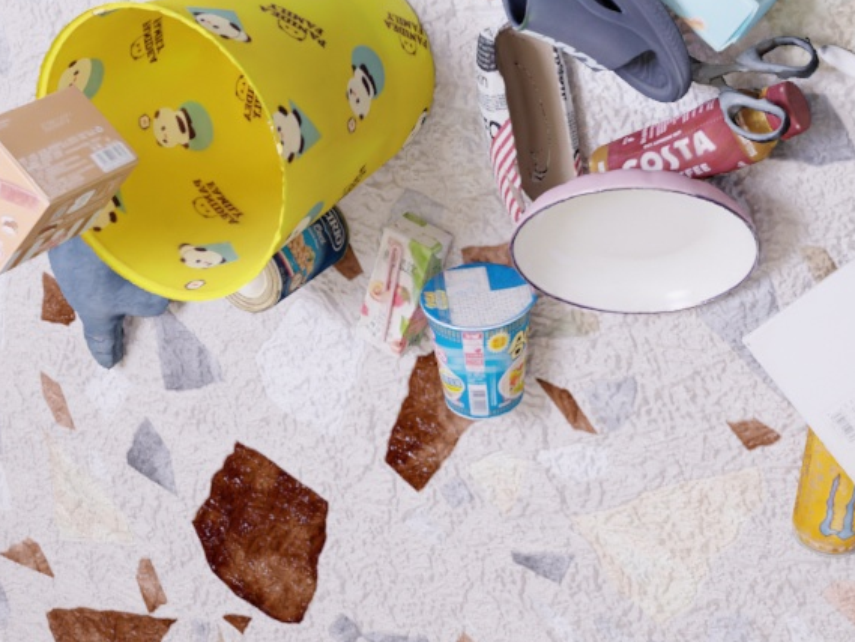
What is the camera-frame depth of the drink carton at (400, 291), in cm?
123.3
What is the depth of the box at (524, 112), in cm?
111.6
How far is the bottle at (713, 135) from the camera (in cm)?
105.1
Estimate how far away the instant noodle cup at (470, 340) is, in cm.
118.9
